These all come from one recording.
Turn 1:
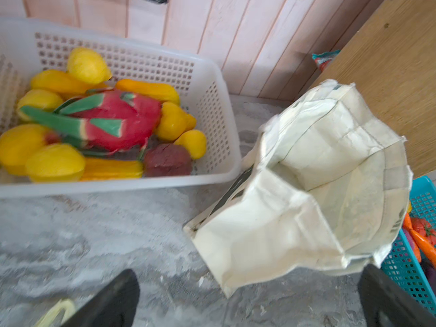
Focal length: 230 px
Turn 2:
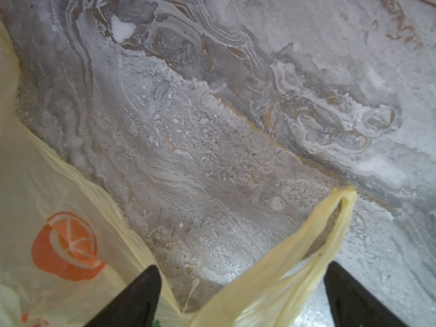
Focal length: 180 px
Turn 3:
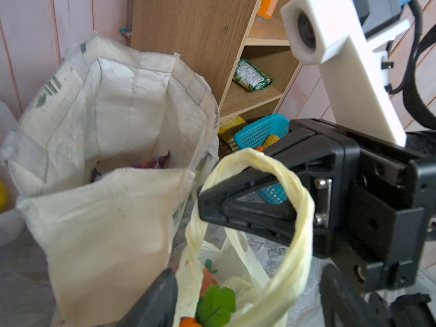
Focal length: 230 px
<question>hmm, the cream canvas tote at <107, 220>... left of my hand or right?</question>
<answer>left</answer>
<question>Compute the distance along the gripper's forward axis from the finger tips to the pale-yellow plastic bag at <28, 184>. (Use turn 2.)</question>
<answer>6cm</answer>
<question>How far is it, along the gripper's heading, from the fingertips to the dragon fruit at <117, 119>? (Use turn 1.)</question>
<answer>26cm</answer>
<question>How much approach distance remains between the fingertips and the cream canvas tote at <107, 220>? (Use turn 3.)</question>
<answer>11cm</answer>
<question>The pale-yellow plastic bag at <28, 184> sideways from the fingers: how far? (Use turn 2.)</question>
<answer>left: 17cm</answer>
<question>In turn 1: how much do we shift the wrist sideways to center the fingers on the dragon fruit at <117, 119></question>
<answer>left: 19cm</answer>
